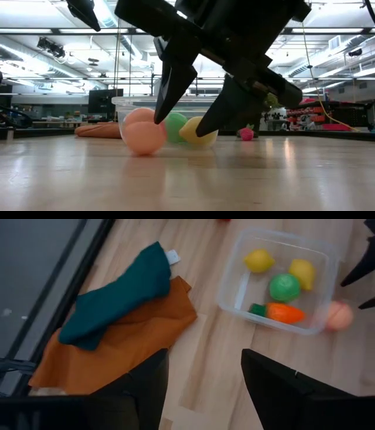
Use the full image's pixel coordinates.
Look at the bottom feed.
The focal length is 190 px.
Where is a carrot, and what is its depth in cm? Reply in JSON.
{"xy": [285, 313], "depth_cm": 31.9}
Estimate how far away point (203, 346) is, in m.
0.36
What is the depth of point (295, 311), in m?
0.32
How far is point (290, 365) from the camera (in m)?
0.33
